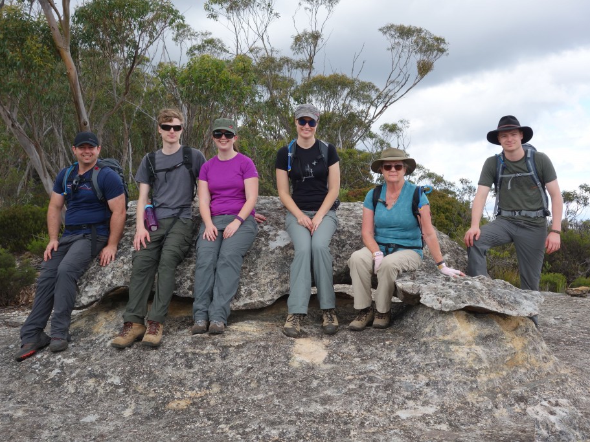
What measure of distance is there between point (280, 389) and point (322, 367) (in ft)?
1.22

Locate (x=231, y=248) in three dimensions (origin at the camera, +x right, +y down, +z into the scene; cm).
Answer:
(-53, 23, 435)

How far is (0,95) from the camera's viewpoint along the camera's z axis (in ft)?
42.3

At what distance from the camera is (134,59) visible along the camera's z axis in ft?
44.9

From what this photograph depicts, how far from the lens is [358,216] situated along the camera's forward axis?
5.45 metres

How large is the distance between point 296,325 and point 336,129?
21065mm

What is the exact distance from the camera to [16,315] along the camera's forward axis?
275 inches

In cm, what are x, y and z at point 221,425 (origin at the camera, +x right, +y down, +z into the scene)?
(-46, 127, 324)

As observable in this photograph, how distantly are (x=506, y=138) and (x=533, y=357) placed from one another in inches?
75.3

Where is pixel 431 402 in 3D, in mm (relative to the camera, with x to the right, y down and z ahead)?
(887, 1183, 3407)

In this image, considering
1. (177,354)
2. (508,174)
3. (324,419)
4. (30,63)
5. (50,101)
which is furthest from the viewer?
(50,101)

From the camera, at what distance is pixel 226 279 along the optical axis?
4.27 metres

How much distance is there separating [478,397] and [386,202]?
166 centimetres

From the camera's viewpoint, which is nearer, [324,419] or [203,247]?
[324,419]

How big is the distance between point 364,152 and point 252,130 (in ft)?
15.4

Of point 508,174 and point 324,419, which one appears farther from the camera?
point 508,174

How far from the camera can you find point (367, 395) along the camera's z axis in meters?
3.45

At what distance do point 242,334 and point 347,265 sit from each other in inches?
49.2

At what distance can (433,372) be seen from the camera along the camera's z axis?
12.0 feet

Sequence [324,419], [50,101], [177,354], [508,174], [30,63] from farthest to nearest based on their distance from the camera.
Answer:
1. [50,101]
2. [30,63]
3. [508,174]
4. [177,354]
5. [324,419]

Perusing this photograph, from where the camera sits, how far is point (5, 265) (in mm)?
7963

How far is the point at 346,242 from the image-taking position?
5.05 metres
